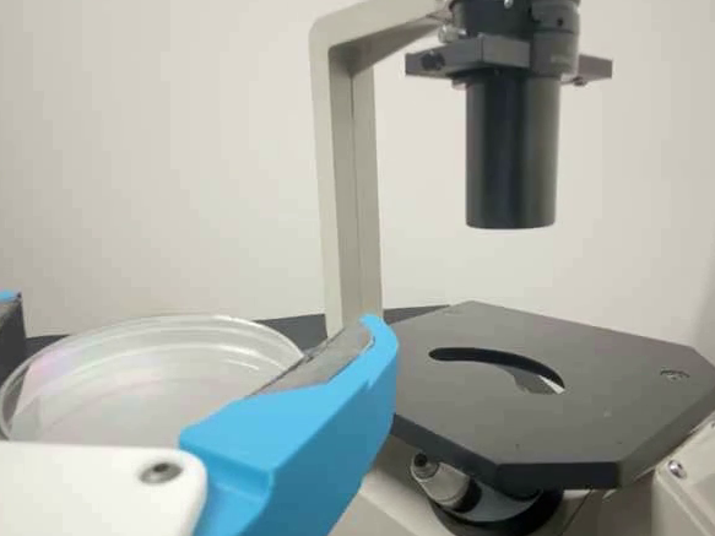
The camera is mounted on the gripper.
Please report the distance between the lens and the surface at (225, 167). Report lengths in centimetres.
The surface at (225, 167) sits about 96.7 centimetres away.
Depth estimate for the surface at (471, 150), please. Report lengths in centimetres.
About 29.0 centimetres from the camera.
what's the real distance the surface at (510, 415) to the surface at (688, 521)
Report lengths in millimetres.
The distance is about 78 millimetres.
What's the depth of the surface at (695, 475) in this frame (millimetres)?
Roughly 217 millimetres.
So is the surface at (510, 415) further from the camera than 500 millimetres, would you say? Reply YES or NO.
NO
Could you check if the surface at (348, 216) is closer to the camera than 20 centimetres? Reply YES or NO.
NO
